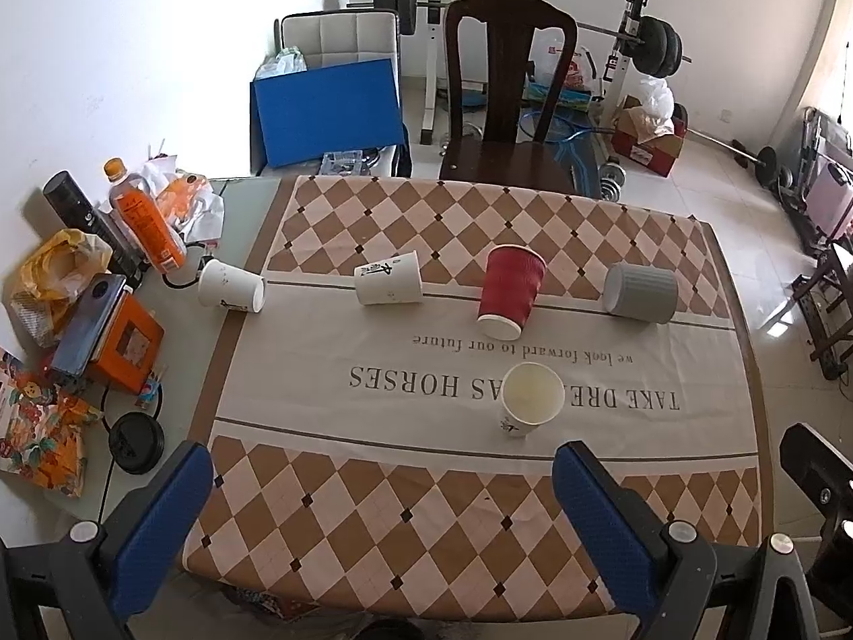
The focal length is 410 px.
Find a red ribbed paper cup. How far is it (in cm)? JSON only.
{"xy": [513, 269], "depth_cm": 53.7}
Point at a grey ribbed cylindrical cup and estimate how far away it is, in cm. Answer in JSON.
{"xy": [637, 290], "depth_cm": 51.4}
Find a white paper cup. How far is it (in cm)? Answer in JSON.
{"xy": [532, 393], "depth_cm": 45.8}
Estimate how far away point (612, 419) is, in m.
0.497
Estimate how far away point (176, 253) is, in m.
0.642
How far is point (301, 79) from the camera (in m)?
1.103
